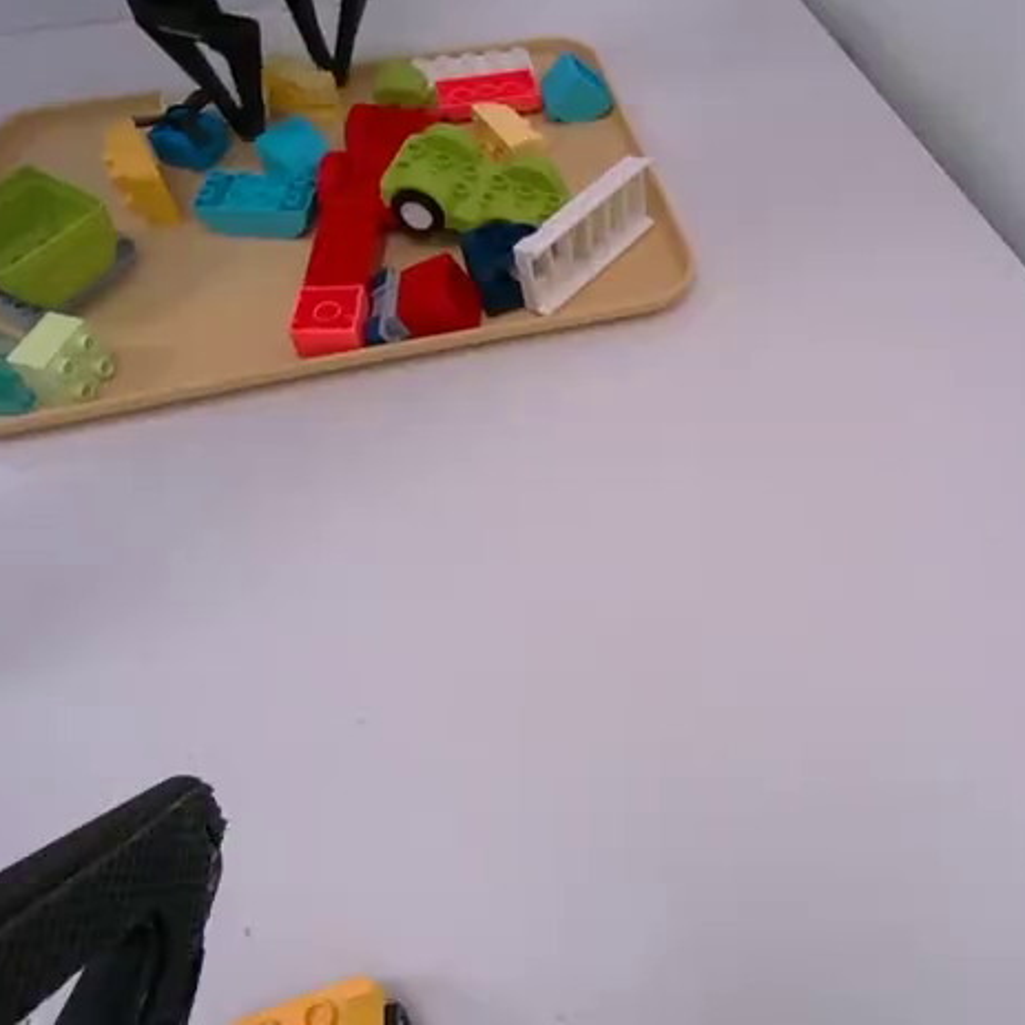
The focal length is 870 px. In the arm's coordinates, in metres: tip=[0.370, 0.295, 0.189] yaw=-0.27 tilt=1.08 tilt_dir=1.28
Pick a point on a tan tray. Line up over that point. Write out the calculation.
Tan tray: pixel (191, 326)
Going straight down, the gripper lands: below the image
Offset right in the image ≈ -0.223 m
Offset up in the image ≈ 0.311 m
Image right, in the arm's axes = (cos(yaw), sin(yaw)) = (cos(-0.27), sin(-0.27)) = (0.964, -0.267)
Image up, in the arm's axes = (-sin(yaw), cos(yaw)) = (0.267, 0.964)
Move = offset right × image right + offset up × image up = -0.223 × (0.964, -0.267) + 0.311 × (0.267, 0.964) = (-0.132, 0.359) m
Target = tip + move = (0.370, 0.295) + (-0.132, 0.359) = (0.238, 0.654) m
Length of the move = √((-0.132)² + 0.359²) = 0.382 m
Lined up to begin with (within 0.02 m)? 0.382 ≥ 0.02, so no
